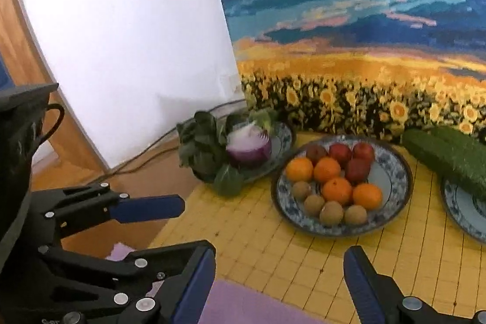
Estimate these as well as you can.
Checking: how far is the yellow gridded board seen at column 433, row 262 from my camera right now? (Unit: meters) about 0.233 meters
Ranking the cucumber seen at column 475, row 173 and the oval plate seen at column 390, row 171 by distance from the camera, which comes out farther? the oval plate
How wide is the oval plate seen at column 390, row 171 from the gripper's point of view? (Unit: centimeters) about 17.5 centimeters
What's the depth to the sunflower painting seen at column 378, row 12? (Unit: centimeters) about 27.0 centimeters
